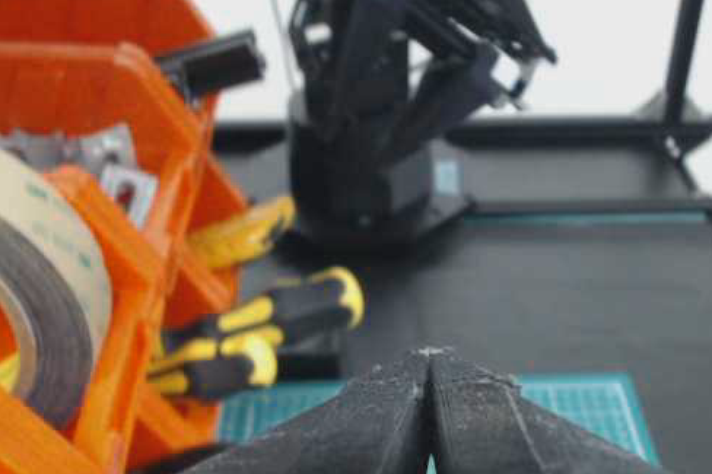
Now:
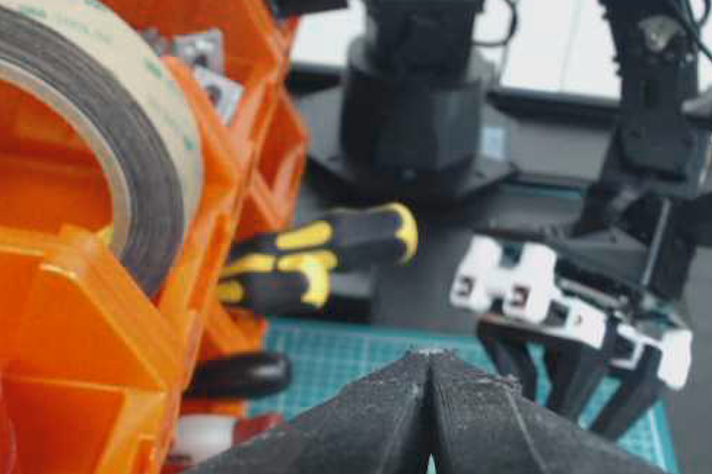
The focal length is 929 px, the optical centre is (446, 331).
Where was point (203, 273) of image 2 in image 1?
[123, 388]
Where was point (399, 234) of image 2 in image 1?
[342, 300]
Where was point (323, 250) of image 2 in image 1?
[266, 326]
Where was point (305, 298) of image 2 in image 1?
[252, 380]
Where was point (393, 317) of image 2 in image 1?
[362, 367]
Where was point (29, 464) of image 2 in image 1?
out of view
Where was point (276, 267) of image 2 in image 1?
[218, 352]
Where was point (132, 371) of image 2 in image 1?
out of view
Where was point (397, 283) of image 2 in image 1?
[361, 335]
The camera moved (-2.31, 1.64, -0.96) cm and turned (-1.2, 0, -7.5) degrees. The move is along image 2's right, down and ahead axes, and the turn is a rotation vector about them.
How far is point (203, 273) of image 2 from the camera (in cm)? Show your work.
In image 1: (123, 388)
Lens distortion: small
With the camera's turn undone = (123, 388) rotated by (1.2, 0, 7.5) degrees = (120, 326)
Parallax in x = 120 − 203 = -83 px
Pixels from centre = 120 − 446 = -326 px
Depth = (focal length × move right − pixels from centre × move ahead) ÷ parallax = (929 × (-2.31) − (-326) × (-0.96)) ÷ (-83) = (-2145.99 − 312.96) ÷ (-83) = -2458.95 ÷ (-83) = 29.6 cm
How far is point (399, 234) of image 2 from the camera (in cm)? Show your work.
In image 1: (342, 300)
Lens distortion: small
With the camera's turn undone = (342, 300) rotated by (1.2, 0, 7.5) degrees = (348, 267)
Parallax in x = 348 − 399 = -51 px
Pixels from centre = 348 − 446 = -98 px
Depth = (focal length × move right − pixels from centre × move ahead) ÷ parallax = (929 × (-2.31) − (-98) × (-0.96)) ÷ (-51) = (-2145.99 − 94.08) ÷ (-51) = -2240.07 ÷ (-51) = 43.9 cm
